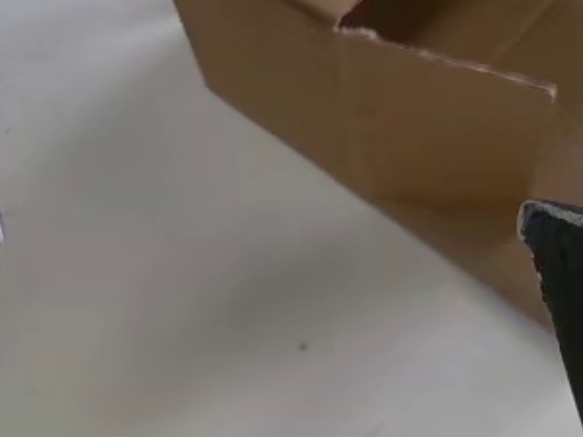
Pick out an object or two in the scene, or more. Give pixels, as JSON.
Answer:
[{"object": "box", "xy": [424, 0]}]

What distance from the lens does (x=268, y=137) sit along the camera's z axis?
0.194m

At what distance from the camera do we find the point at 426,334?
0.160 meters

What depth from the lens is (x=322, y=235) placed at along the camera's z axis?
0.176 metres

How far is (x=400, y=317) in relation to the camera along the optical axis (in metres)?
0.163

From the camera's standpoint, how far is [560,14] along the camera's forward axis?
197 mm

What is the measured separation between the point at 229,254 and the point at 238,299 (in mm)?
12

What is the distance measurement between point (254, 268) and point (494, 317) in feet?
0.171

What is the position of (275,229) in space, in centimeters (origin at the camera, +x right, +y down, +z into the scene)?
(-0.4, 0.3, 17.9)

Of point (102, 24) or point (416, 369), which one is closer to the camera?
point (416, 369)

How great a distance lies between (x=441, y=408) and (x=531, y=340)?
0.023 metres

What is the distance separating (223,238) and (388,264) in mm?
39

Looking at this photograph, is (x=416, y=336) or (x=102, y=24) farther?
(x=102, y=24)

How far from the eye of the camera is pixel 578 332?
0.094 metres

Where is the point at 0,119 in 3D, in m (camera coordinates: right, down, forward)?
(-0.083, -0.028, 0.209)

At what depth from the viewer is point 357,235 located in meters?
0.175

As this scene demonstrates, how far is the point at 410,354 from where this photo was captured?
159 mm
